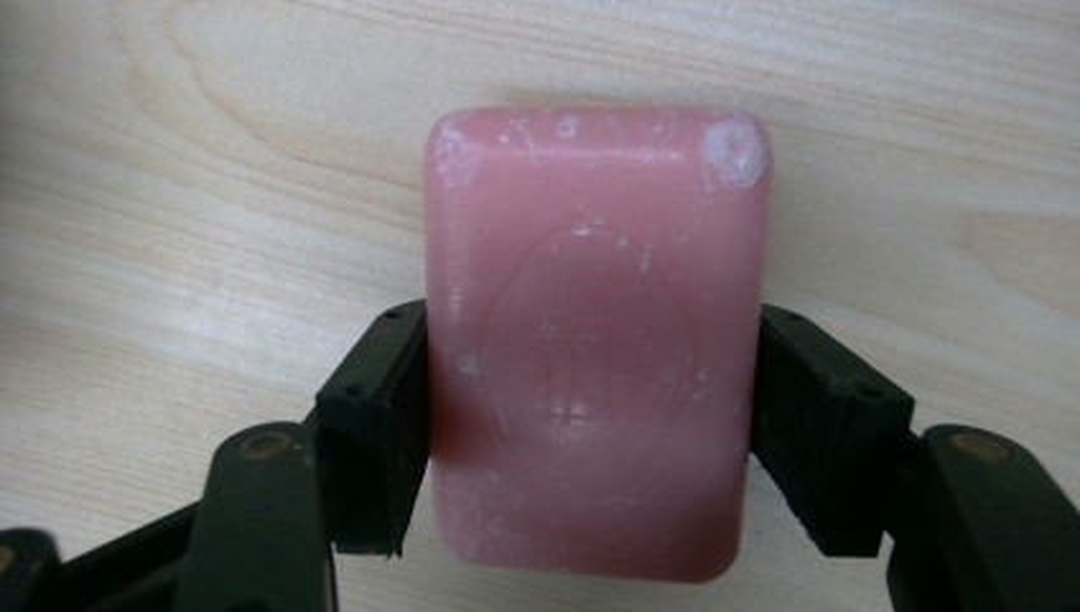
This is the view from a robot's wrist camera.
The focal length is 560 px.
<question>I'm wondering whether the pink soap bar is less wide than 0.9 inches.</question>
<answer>no</answer>
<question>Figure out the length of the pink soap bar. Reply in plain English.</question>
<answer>Best guess, 2.7 inches.</answer>
